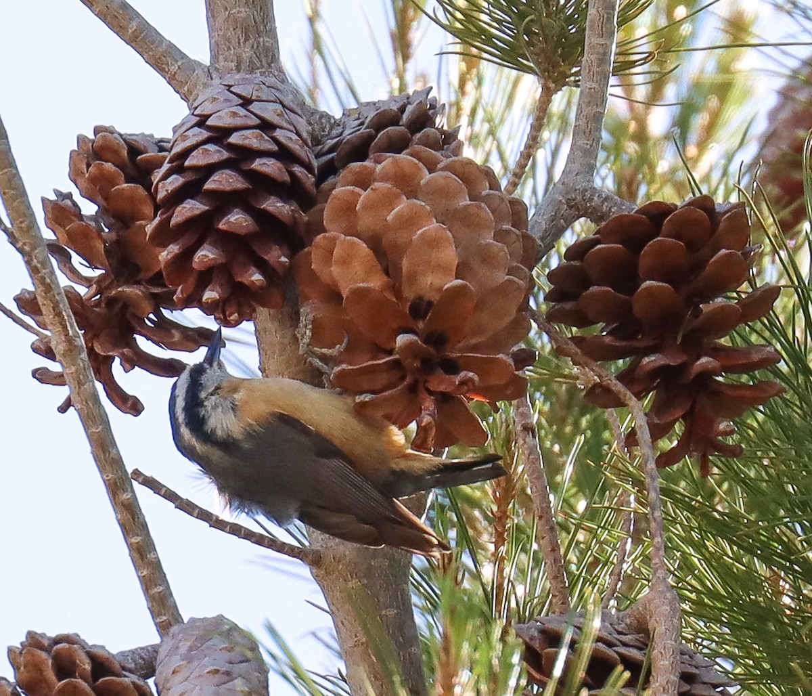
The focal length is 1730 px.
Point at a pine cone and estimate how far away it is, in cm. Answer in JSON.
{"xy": [421, 292], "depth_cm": 47.1}
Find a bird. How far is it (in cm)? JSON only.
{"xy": [310, 455], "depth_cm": 58.5}
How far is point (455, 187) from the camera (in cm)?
48.2
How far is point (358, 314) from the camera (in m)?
0.47
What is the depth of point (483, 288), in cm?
47.6
